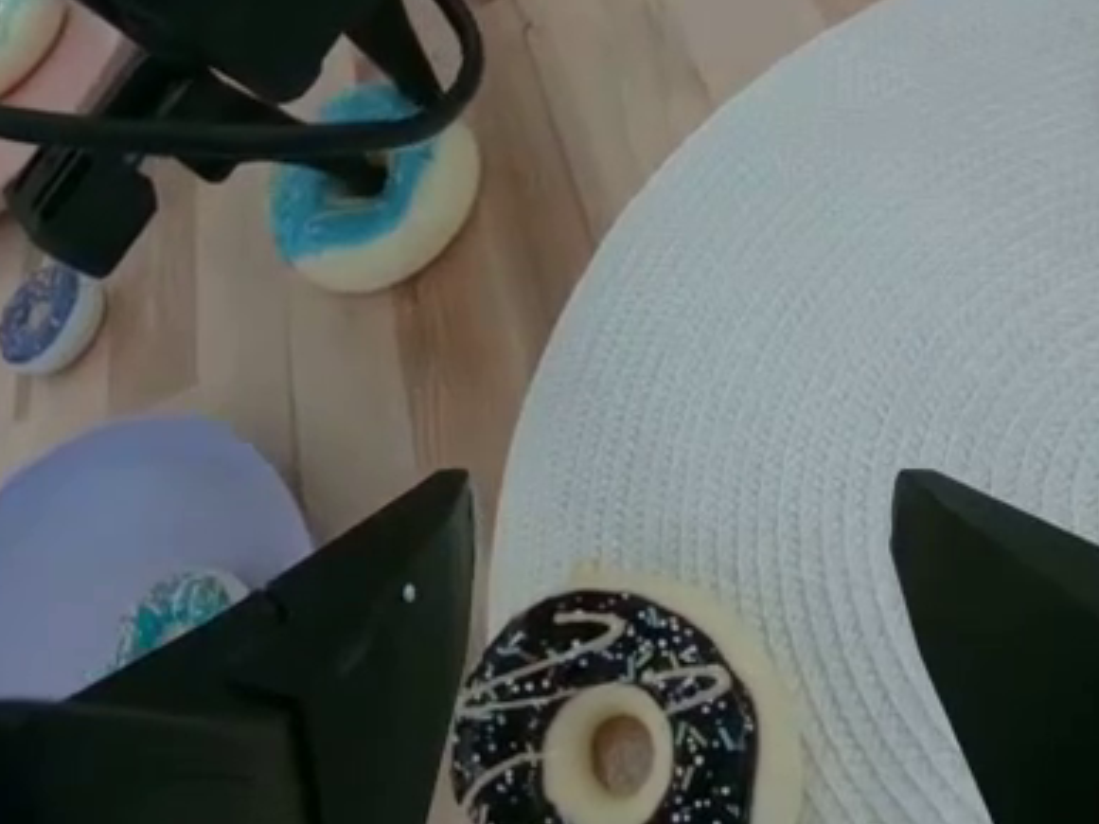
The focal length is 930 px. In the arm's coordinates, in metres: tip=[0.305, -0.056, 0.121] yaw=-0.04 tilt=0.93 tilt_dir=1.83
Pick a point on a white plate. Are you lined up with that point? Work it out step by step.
White plate: pixel (1049, 342)
Going straight down, the gripper lands at: (851, 693)
Gap right in the picture ≈ 0.059 m
Gap up in the picture ≈ 0.079 m
Picture right, in the arm's axes = (cos(yaw), sin(yaw)) = (cos(-0.04), sin(-0.04)) = (0.999, -0.040)
Picture up, in the arm's axes = (-sin(yaw), cos(yaw)) = (0.040, 0.999)
Move = gap right × picture right + gap up × picture up = 0.059 × (0.999, -0.040) + 0.079 × (0.040, 0.999) = (0.062, 0.077) m
Target = tip + move = (0.305, -0.056) + (0.062, 0.077) = (0.367, 0.021) m
Distance to move = √(0.062² + 0.077²) = 0.099 m
Lined up (within 0.02 m)? 0.099 ≥ 0.02, so no
